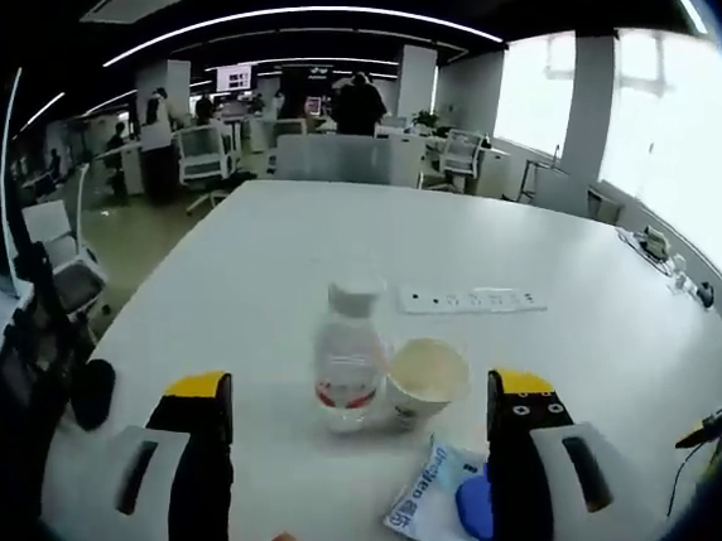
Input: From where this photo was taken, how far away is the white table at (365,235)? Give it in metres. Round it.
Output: 0.56 metres
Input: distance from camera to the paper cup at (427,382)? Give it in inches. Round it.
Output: 10 inches
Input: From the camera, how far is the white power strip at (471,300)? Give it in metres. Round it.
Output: 0.41 metres
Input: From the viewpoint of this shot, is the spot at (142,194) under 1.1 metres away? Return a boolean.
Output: false
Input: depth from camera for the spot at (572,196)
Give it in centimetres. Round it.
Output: 110 centimetres
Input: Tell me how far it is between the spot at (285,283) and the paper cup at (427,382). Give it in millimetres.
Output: 263 millimetres
